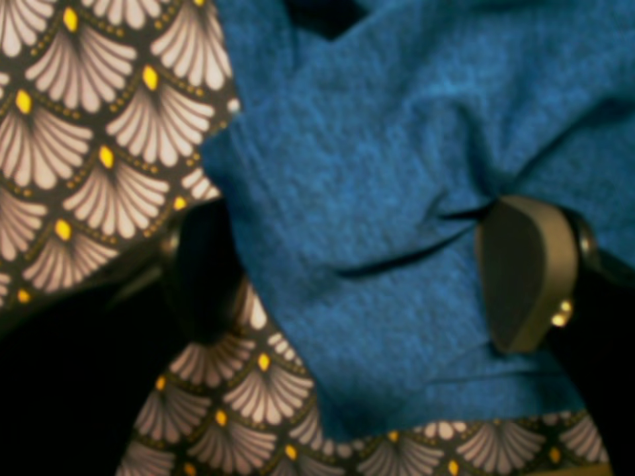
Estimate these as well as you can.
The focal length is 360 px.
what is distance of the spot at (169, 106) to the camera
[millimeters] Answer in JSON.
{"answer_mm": 111}

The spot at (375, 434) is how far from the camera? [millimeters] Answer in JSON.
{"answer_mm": 122}

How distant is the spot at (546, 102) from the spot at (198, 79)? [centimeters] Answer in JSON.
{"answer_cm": 9.6}

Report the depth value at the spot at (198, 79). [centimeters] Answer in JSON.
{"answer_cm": 10.8}

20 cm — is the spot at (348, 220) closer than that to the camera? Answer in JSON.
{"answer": true}

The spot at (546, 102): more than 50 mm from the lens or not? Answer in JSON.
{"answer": true}

